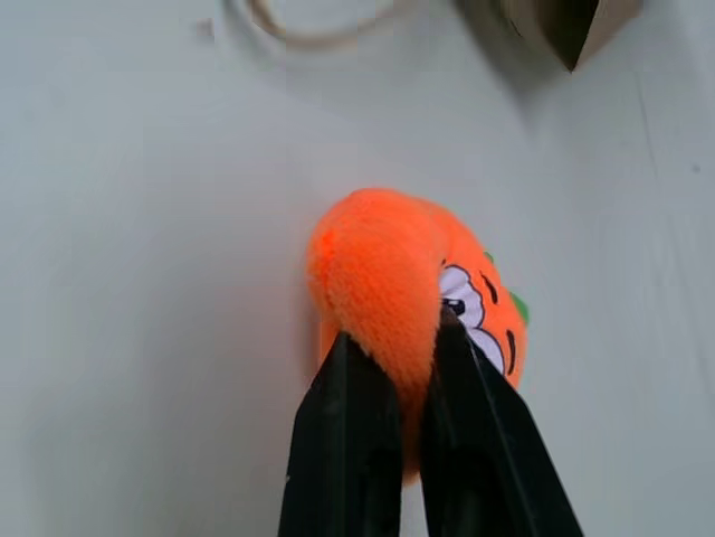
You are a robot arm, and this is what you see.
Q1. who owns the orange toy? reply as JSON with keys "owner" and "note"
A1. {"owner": null, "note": "can't tell from the photo"}

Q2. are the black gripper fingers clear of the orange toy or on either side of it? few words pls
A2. on either side of it

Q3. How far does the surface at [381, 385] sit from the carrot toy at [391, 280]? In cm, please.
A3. 1.7

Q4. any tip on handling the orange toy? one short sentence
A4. Use a gentle grip, since it's soft and will squash easily.

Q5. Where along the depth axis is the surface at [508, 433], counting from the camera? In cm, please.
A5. 6.2

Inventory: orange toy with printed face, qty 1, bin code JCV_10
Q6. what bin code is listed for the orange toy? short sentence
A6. The listed bin code is JCV_10.

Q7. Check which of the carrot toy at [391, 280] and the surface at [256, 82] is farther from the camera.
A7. surface at [256, 82]

